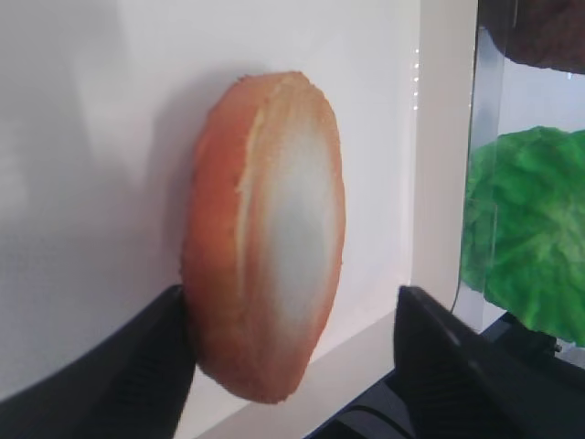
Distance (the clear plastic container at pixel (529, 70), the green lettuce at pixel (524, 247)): 125 mm
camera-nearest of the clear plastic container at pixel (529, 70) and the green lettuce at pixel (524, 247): the green lettuce
